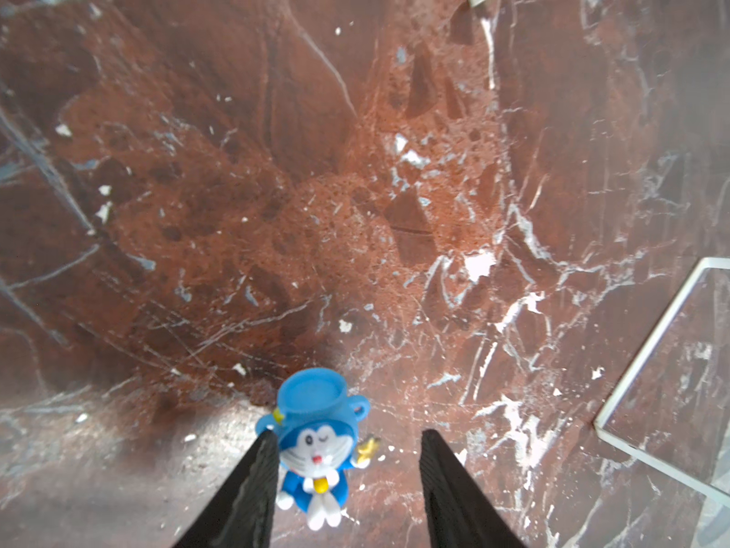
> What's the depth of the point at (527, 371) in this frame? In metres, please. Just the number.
0.193
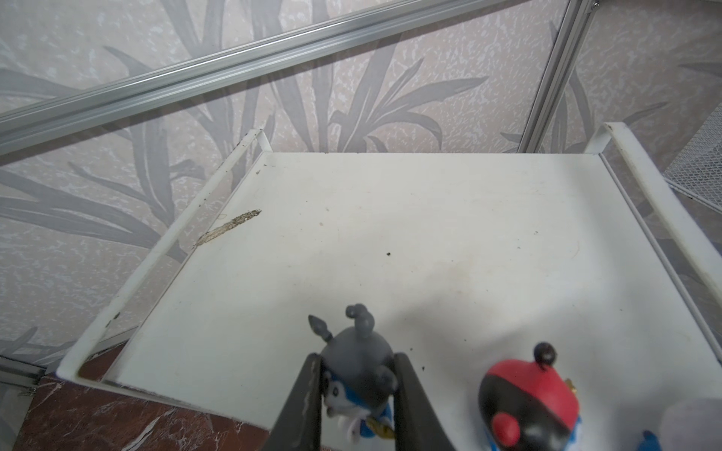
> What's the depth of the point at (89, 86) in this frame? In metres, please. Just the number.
0.296
